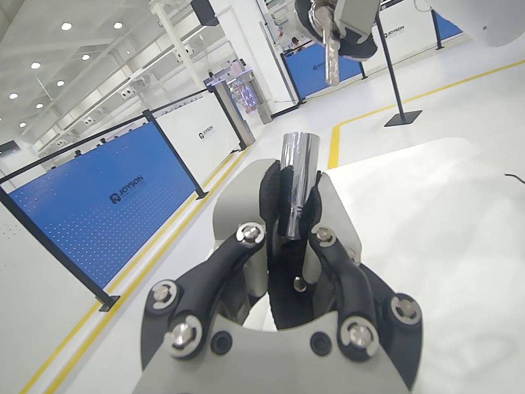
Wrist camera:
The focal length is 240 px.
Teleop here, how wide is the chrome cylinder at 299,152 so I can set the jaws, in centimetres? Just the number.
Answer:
1.5
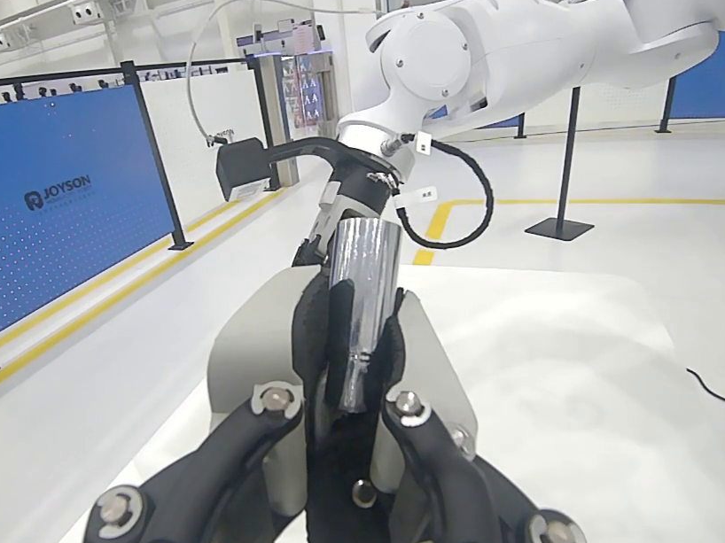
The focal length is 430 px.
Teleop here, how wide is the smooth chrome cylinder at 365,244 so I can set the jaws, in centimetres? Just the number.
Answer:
1.7
